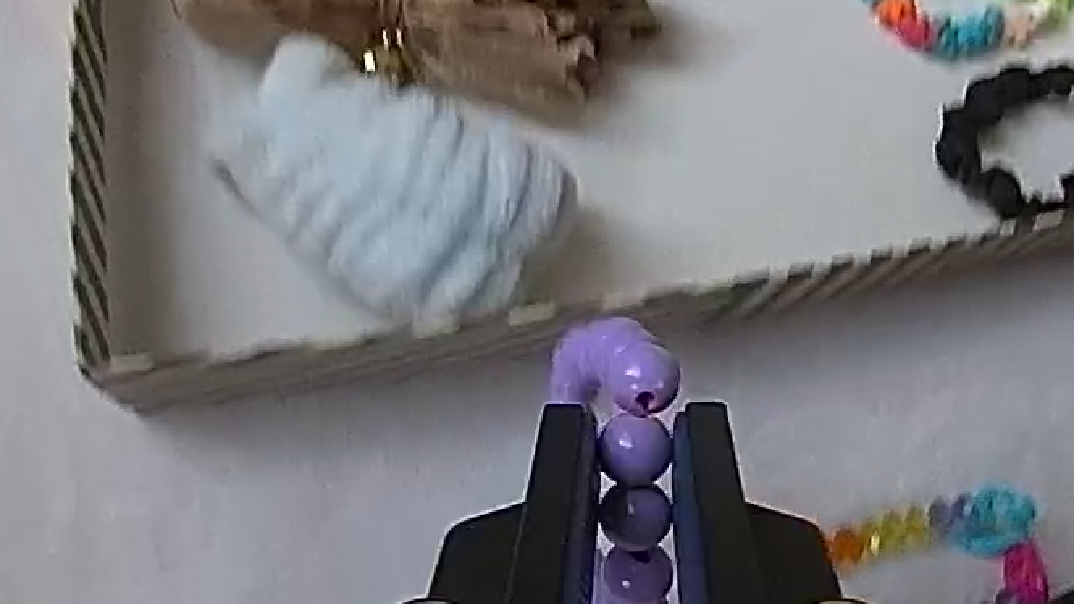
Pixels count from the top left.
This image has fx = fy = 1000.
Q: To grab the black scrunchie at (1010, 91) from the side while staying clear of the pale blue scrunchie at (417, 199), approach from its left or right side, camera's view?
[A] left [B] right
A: [B] right
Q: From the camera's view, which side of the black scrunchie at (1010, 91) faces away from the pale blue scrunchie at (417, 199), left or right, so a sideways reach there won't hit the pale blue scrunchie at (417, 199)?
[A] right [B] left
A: [A] right
